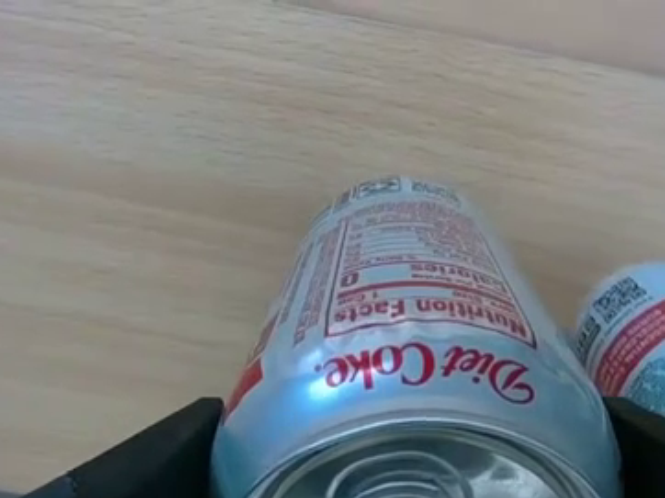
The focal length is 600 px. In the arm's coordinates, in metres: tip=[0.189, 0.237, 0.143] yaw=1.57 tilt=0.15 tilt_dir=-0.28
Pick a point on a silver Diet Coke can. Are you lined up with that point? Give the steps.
Silver Diet Coke can: pixel (412, 487)
Spot straight below the gripper: (418, 432)
Error right in the picture ≈ -0.003 m
Error up in the picture ≈ 0.012 m (measured in the arm's xy plane; from this camera angle, the point appears below the landing spot)
Picture right, in the arm's axes = (cos(yaw), sin(yaw)) = (cos(1.57), sin(1.57)) = (0.001, 1.000)
Picture up, in the arm's axes = (-sin(yaw), cos(yaw)) = (-1.000, 0.001)
Move = error right × picture right + error up × picture up = -0.003 × (0.001, 1.000) + 0.012 × (-1.000, 0.001) = (-0.012, -0.003) m
New position = tip + move = (0.189, 0.237) + (-0.012, -0.003) = (0.177, 0.234) m
Length of the move = √((-0.012)² + (-0.003)²) = 0.012 m
Lined up (within 0.02 m)? 0.012 < 0.02, so yes
